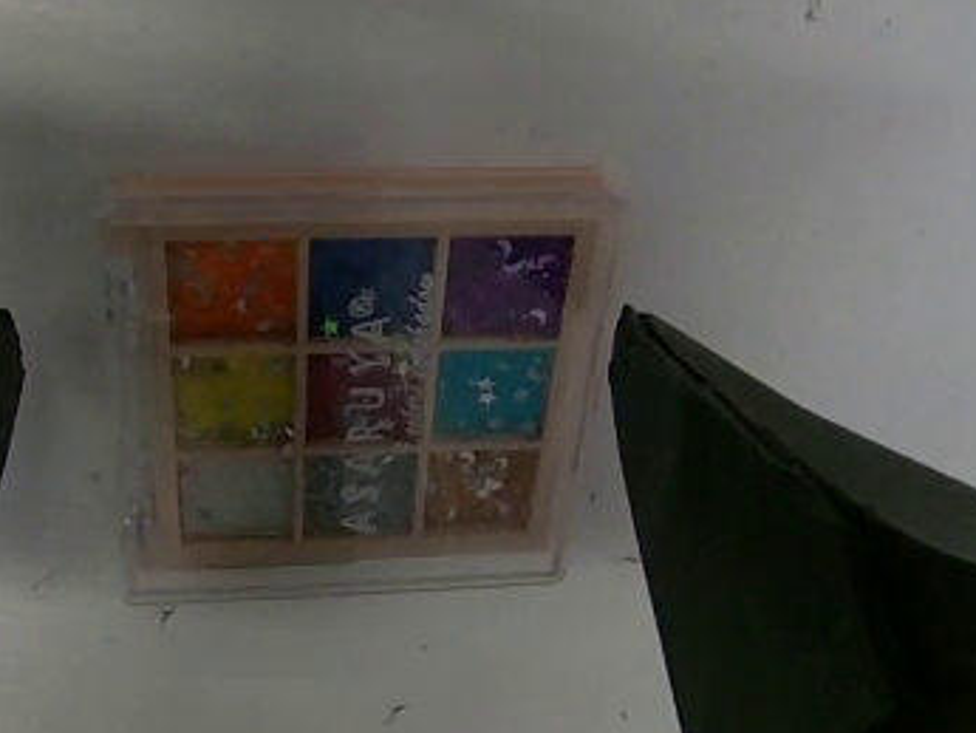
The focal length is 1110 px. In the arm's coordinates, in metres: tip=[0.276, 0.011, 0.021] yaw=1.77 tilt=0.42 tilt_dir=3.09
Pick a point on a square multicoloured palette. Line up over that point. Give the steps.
Square multicoloured palette: at (363, 352)
Going straight down, the gripper lands at: (309, 302)
Gap right in the picture ≈ 0.008 m
Gap up in the picture ≈ -0.010 m
Picture right, in the arm's axes = (cos(yaw), sin(yaw)) = (cos(1.77), sin(1.77)) = (-0.198, 0.980)
Picture up, in the arm's axes = (-sin(yaw), cos(yaw)) = (-0.980, -0.198)
Move = gap right × picture right + gap up × picture up = 0.008 × (-0.198, 0.980) + (-0.010) × (-0.980, -0.198) = (0.008, 0.010) m
New position = tip + move = (0.276, 0.011) + (0.008, 0.010) = (0.284, 0.021) m
Distance to move = √(0.008² + 0.010²) = 0.013 m
Lined up before moving (within 0.02 m)? 0.013 < 0.02, so yes
